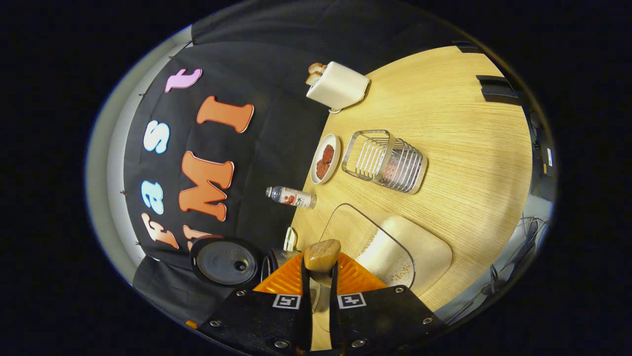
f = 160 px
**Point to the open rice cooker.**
I'd need a view that shows the open rice cooker, and this one doesn't.

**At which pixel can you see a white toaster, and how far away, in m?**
x=337, y=86, 0.363m

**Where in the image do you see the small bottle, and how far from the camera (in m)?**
x=291, y=196, 0.523m

